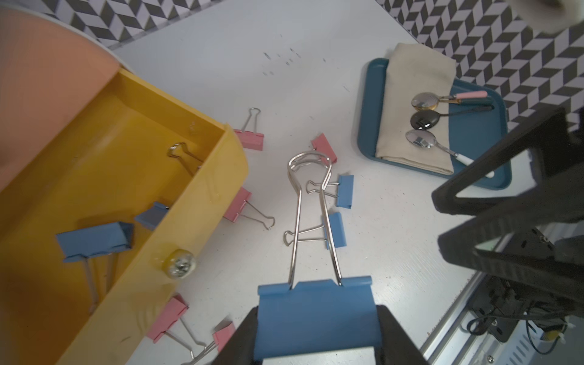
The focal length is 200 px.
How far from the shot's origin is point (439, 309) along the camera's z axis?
317 millimetres

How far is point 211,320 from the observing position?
279mm

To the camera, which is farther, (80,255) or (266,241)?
(266,241)

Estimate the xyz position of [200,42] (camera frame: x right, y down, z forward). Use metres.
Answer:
(-0.216, -0.285, 0.403)

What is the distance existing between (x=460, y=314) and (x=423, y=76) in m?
0.405

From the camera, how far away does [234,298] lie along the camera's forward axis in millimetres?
289

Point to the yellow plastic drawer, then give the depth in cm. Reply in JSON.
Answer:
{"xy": [202, 205], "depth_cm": 17.8}

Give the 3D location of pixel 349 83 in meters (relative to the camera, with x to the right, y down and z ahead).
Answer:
(0.080, -0.212, 0.411)

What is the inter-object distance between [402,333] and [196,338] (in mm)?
302

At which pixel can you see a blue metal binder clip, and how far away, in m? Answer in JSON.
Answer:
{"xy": [316, 316], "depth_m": 0.090}

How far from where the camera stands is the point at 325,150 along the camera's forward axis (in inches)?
14.17

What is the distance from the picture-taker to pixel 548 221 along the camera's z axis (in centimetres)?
8.1

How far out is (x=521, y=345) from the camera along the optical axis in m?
0.308

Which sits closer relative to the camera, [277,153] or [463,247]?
[463,247]

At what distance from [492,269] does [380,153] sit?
0.927 ft

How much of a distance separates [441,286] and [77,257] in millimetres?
450

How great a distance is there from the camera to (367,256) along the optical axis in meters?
0.325

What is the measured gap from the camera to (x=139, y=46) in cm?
38.7

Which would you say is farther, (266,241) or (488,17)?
(488,17)
